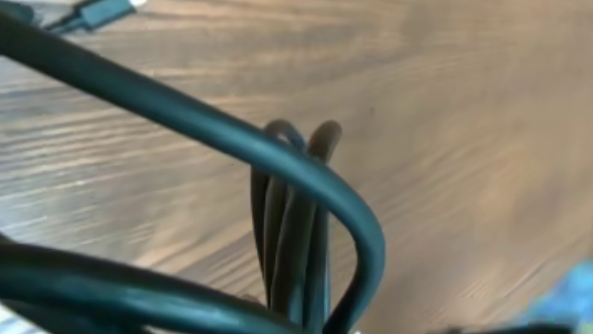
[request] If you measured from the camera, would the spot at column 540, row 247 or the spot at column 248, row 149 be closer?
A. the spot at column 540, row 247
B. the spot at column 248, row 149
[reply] B
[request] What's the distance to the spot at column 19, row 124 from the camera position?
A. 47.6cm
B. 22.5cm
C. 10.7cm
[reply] B
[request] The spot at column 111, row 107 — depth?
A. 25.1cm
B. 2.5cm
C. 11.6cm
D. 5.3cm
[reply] A
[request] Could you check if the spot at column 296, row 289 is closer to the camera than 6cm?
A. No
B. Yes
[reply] A
